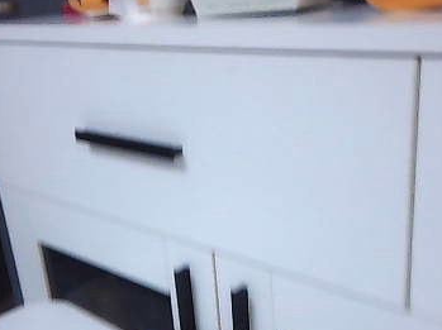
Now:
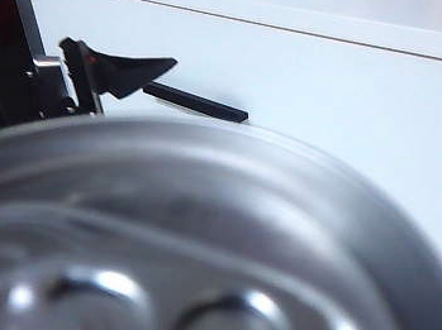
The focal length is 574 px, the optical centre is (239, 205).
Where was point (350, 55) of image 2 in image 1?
[280, 67]
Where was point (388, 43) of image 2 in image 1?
[315, 47]
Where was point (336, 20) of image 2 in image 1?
[264, 33]
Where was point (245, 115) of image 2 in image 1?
[178, 149]
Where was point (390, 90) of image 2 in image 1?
[322, 97]
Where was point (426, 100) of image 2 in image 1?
[358, 102]
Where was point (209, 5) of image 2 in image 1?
[142, 40]
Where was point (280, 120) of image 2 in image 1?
[216, 151]
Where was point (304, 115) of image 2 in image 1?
[240, 141]
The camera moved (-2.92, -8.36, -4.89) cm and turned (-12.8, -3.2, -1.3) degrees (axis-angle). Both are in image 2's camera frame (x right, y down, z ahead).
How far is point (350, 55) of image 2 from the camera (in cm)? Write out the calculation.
Same point in image 1: (280, 67)
Lens distortion: small
With the camera's turn undone = (280, 67) rotated by (12.8, 3.2, 1.3) degrees = (322, -79)
Parallax in y = -79 - 55 = -134 px
Pixels from centre = -79 - 205 = -284 px
Depth = (focal length × move down - pixels from centre × move ahead) / parallax = (574 × (-8.36) - (-284) × (-4.89)) / (-134) = (-4798.64 - 1388.76) / (-134) = -6187.4 / (-134) = 46.2 cm
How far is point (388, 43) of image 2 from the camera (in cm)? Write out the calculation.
Same point in image 1: (315, 47)
Lens distortion: small
With the camera's turn undone = (315, 47) rotated by (12.8, 3.2, 1.3) degrees = (362, -103)
Parallax in y = -103 - 43 = -146 px
Pixels from centre = -103 - 205 = -308 px
Depth = (focal length × move down - pixels from centre × move ahead) / parallax = (574 × (-8.36) - (-308) × (-4.89)) / (-146) = (-4798.64 - 1506.12) / (-146) = -6304.76 / (-146) = 43.2 cm
